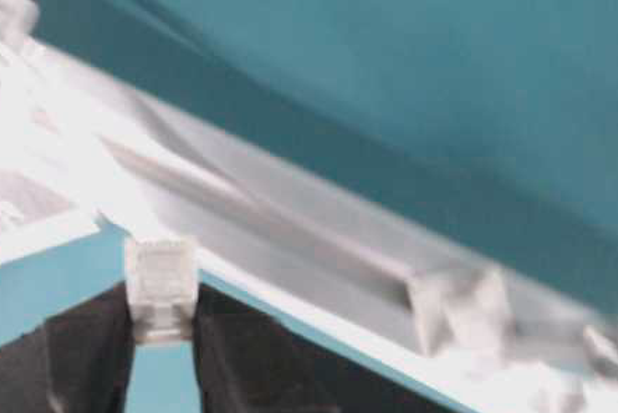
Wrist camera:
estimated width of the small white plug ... 12 mm
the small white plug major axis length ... 17 mm
